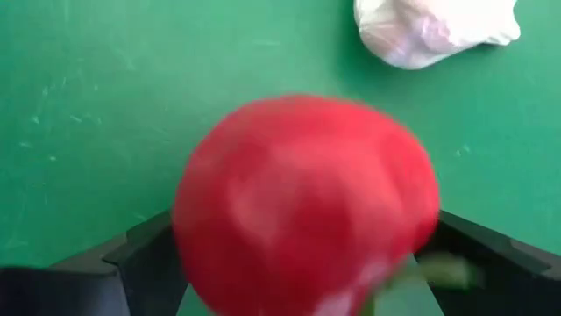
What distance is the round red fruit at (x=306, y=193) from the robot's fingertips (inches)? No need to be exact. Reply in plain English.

Estimated at 2 inches.

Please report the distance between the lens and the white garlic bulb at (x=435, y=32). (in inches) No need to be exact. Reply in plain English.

3 inches.

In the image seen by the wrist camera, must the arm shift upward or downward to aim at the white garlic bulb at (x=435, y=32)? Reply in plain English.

Up, as the camera sees it.

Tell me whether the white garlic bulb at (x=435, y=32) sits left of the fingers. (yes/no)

no

